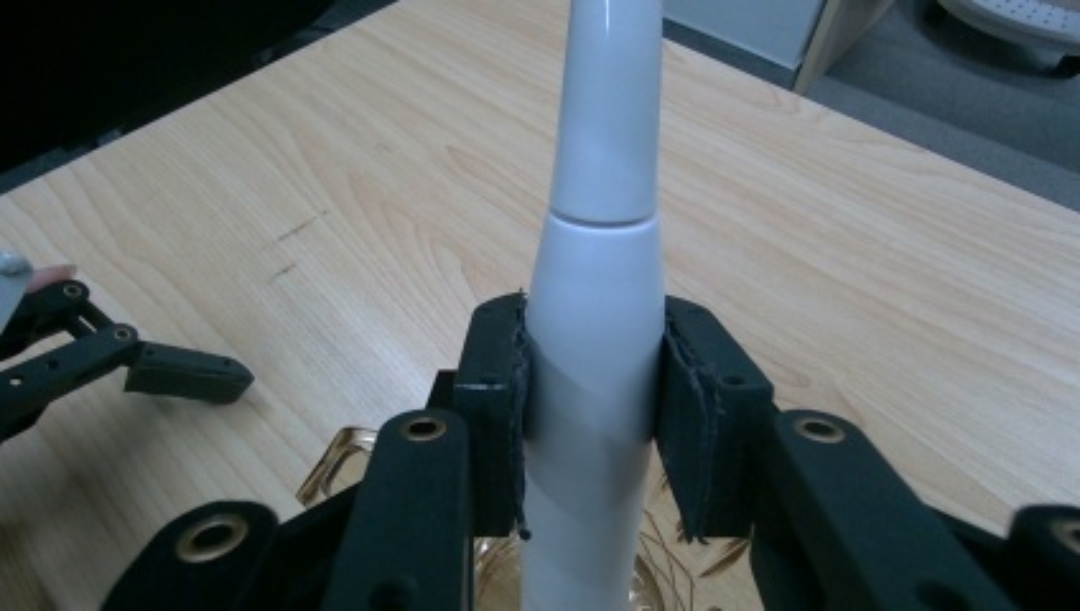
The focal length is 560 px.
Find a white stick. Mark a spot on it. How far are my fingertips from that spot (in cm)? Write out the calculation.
Where the fingertips would meet: at (582, 337), depth ≈ 11.2 cm
White stick: at (594, 316), depth ≈ 8.3 cm
Forward = object depth - fingertip depth = 8.3 - 11.2 = -2.9 cm
Right of the fingertips ≈ 0.0 cm
Down from the fingertips ≈ -0.5 cm
Distance = sqrt(forward^2 + right^2 + down^2) = sqrt((-2.9)^2 + 0.0^2 + (-0.5)^2) = 2.9 cm
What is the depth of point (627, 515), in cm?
9.8
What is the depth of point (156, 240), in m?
0.29
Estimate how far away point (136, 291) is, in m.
0.27
